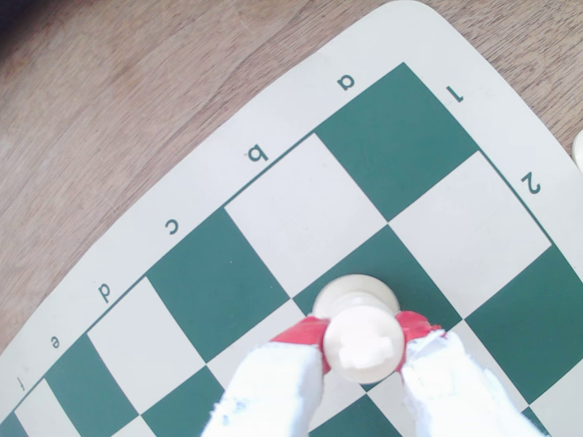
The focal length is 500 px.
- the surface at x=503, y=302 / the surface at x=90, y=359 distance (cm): 14.8
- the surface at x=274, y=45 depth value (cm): 16.5
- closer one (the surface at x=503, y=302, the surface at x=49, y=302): surface at x=503, y=302
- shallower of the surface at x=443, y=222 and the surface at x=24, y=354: surface at x=443, y=222
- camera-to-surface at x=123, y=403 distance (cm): 16.4
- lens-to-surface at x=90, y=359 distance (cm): 16.9
